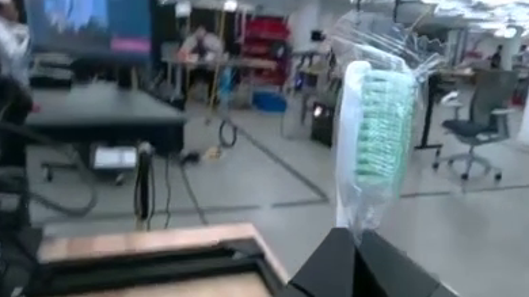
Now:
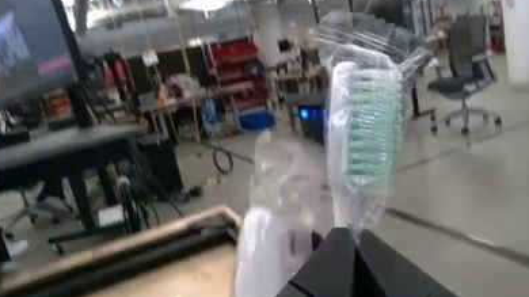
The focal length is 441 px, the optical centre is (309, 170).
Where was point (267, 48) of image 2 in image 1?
[299, 33]
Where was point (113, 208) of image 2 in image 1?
[113, 151]
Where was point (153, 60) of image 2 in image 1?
[186, 12]
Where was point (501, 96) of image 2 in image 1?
[508, 153]
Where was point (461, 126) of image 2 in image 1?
[462, 171]
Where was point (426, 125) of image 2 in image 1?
[429, 158]
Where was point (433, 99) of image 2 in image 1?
[444, 136]
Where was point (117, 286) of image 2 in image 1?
[151, 288]
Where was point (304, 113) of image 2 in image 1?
[317, 110]
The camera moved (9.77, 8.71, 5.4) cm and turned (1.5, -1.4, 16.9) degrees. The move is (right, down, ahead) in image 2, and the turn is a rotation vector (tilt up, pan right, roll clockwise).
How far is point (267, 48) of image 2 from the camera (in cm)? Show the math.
In image 1: (299, 33)
Lens distortion: small
Without the rotation = (299, 33) rotated by (-1.5, 1.4, -16.9) degrees = (272, 53)
Shift in x = 272 - 267 = 5 px, too small to triangulate
Depth ≈ 562.1 cm
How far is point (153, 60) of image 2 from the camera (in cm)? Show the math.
In image 1: (186, 12)
Lens distortion: small
Without the rotation = (186, 12) rotated by (-1.5, 1.4, -16.9) degrees = (160, 66)
Shift in x = 160 - 153 = 7 px, too small to triangulate
Depth ≈ 517.3 cm
